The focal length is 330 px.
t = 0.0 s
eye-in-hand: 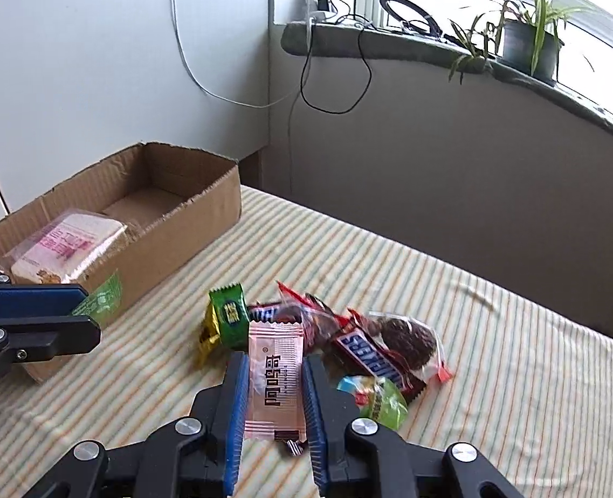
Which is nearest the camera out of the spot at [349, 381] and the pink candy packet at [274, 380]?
the pink candy packet at [274, 380]
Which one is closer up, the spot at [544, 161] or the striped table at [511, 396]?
the striped table at [511, 396]
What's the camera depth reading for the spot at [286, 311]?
203 millimeters
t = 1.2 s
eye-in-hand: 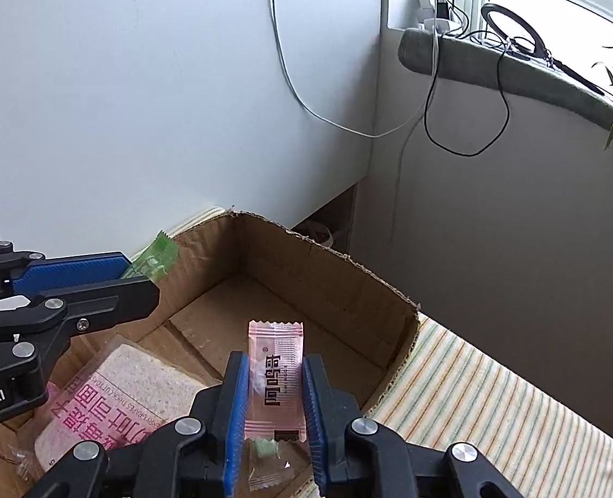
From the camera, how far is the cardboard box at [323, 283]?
225 millimeters
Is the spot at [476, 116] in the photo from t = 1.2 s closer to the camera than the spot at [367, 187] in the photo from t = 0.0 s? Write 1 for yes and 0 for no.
1
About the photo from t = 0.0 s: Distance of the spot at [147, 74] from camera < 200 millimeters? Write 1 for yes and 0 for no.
0
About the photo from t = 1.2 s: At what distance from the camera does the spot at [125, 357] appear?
171 millimeters
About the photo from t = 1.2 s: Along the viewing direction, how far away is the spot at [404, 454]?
65 millimeters
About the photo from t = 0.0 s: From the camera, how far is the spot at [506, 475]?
157 millimeters
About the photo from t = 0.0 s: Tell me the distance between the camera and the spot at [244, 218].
345 millimeters
